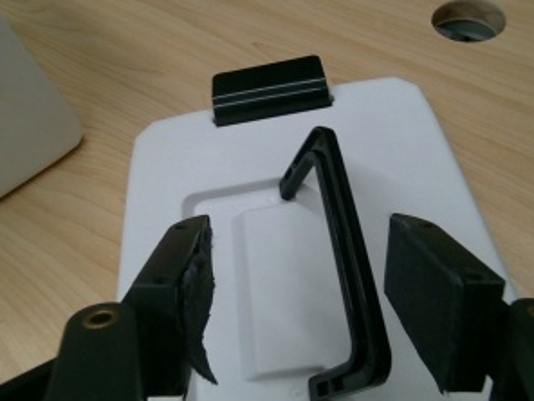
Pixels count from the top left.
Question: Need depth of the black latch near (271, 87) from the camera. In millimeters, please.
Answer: 221

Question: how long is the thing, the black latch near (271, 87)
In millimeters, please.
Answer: 64

